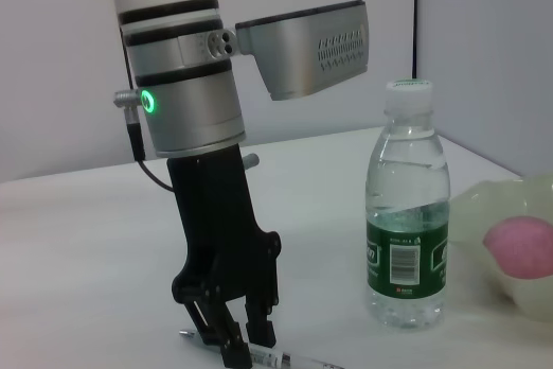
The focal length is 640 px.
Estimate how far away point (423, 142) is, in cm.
42.9
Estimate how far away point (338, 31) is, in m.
0.363
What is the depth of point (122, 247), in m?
0.637
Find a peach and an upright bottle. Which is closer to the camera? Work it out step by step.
Peach: pixel (525, 248), depth: about 48.6 cm
Upright bottle: pixel (407, 208), depth: about 43.9 cm
Depths: 43.9 < 48.6
Answer: upright bottle
